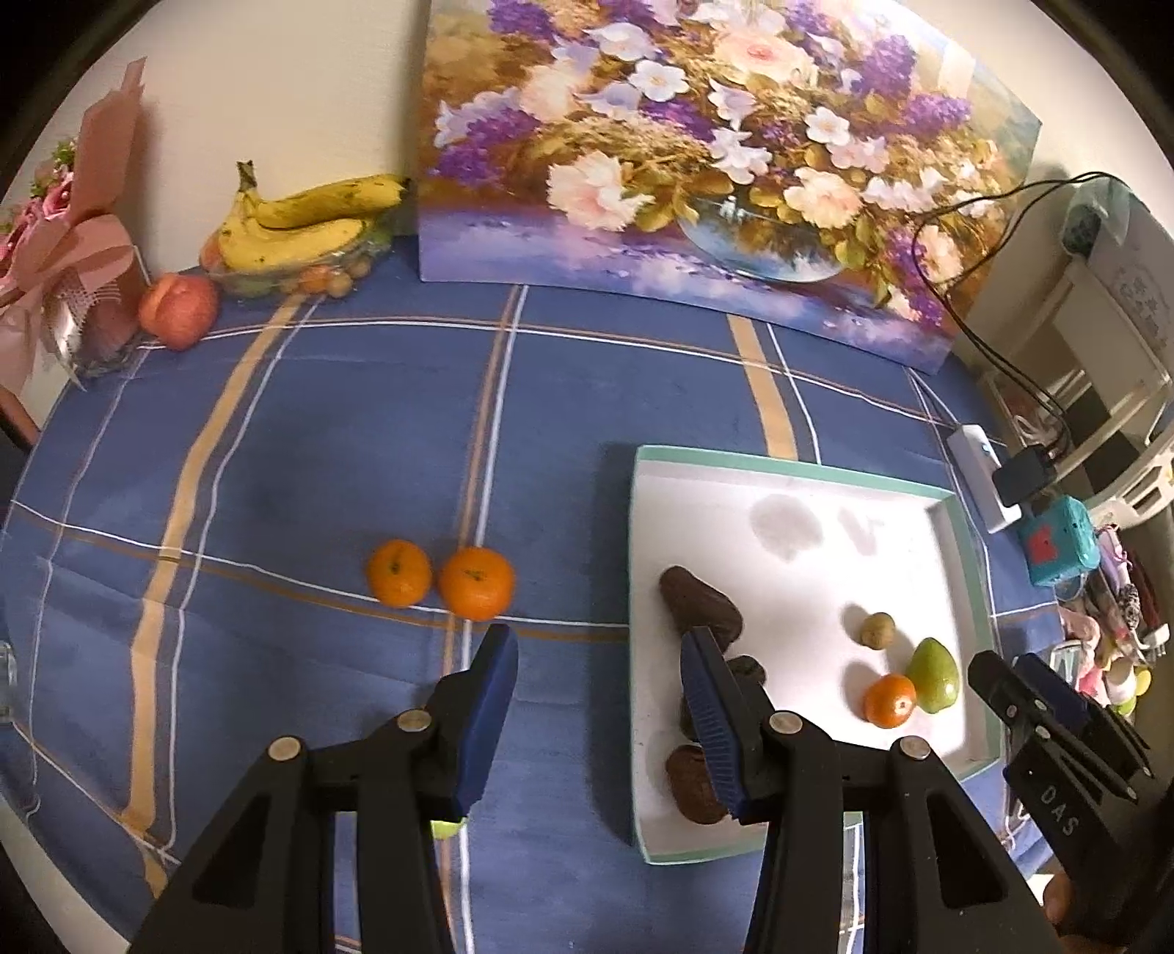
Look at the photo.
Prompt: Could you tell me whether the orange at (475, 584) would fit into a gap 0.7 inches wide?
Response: Nope.

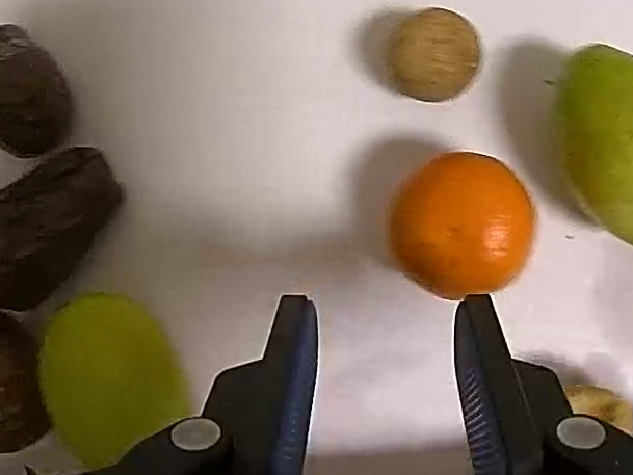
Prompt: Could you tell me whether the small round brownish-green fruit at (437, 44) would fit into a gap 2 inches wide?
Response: Yep.

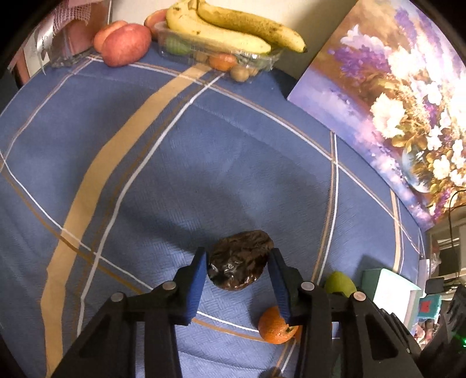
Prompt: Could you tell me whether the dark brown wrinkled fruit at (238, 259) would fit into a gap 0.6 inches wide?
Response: Nope.

